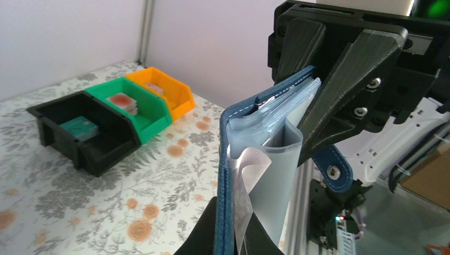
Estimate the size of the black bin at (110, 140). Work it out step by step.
Real size ≈ 18.7 cm
Opposite edges: (44, 103), (122, 158)
Size in the image = √((122 - 44)² + (158 - 103)²) = 95 px
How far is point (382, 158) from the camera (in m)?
0.441
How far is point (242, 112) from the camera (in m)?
0.085
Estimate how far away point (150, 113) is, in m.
0.626
